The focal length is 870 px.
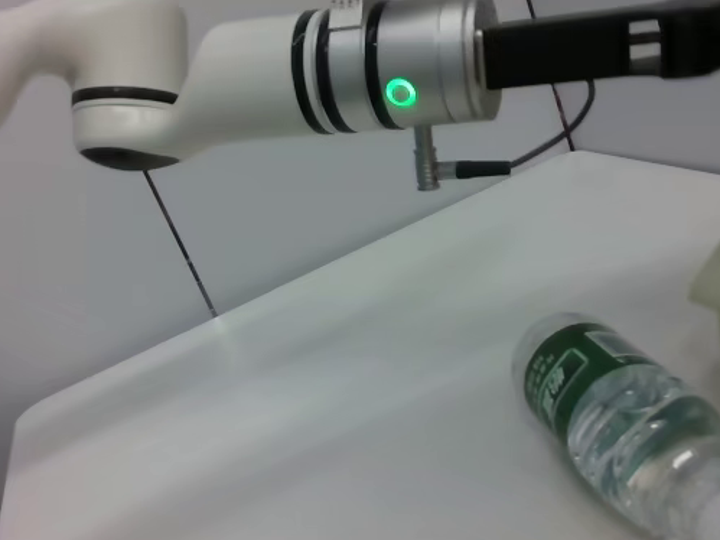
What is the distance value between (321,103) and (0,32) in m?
0.165

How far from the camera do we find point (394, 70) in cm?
38.7

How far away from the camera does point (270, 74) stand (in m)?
0.406

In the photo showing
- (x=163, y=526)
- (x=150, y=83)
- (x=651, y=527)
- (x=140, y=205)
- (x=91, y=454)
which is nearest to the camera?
(x=651, y=527)

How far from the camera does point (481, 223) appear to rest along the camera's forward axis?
805 millimetres

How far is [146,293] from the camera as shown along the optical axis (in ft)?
2.705

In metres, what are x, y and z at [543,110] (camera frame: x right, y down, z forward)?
(0.186, -0.162, 0.883)

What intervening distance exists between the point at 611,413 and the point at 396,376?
236mm

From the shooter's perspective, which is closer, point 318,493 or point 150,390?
point 318,493

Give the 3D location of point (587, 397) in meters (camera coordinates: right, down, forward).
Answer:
(0.100, 0.056, 0.383)

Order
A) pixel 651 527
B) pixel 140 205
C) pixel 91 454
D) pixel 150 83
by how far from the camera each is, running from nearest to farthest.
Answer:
pixel 651 527
pixel 150 83
pixel 91 454
pixel 140 205

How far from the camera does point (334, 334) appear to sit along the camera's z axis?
693 millimetres

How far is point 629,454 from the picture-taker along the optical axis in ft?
1.155

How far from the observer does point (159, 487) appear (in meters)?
0.570

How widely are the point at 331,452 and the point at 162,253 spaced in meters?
0.358

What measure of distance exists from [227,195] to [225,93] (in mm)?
414

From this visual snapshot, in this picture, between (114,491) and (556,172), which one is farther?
(556,172)

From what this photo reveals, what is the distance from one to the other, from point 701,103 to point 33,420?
610 mm

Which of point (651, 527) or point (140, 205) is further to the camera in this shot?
point (140, 205)

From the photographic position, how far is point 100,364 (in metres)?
0.826

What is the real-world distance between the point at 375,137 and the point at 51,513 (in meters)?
0.445

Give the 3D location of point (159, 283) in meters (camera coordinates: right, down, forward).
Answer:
(-0.188, 0.013, 0.825)

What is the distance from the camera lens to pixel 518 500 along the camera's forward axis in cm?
42.4
